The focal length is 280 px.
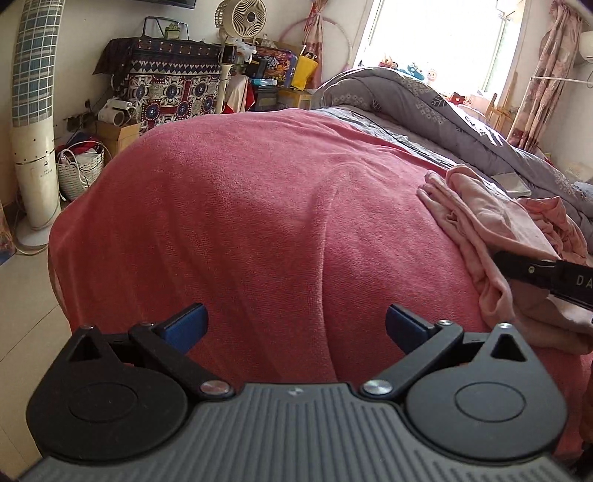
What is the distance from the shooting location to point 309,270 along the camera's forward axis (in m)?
0.16

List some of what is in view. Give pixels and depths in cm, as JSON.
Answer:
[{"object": "patterned cabinet", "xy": [174, 85], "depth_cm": 107.3}, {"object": "fan", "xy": [241, 16], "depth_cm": 101.7}, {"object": "grey quilt", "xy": [426, 99], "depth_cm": 95.7}, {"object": "bed", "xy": [259, 222], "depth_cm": 17.0}]

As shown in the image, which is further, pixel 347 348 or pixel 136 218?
pixel 136 218

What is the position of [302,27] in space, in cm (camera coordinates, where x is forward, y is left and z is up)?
(202.6, -4.0, 199.4)

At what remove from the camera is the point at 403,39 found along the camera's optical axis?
2369 mm

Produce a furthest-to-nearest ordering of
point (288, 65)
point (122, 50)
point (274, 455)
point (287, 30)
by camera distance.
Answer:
point (287, 30) > point (288, 65) > point (122, 50) > point (274, 455)

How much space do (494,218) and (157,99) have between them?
4.362ft

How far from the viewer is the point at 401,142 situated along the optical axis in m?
0.71

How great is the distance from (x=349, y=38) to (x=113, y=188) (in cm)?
267.2

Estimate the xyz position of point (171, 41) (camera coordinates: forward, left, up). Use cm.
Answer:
(90.6, 56.8, 89.7)

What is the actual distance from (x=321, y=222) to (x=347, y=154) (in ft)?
0.62

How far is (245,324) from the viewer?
153 millimetres

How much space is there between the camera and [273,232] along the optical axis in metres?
0.17

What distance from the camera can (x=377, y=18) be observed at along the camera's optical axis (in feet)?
7.62

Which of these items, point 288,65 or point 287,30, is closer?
point 288,65

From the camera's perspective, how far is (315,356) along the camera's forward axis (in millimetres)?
146

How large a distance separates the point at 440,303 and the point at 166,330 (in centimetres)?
16.0

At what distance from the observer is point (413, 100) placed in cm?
96.8
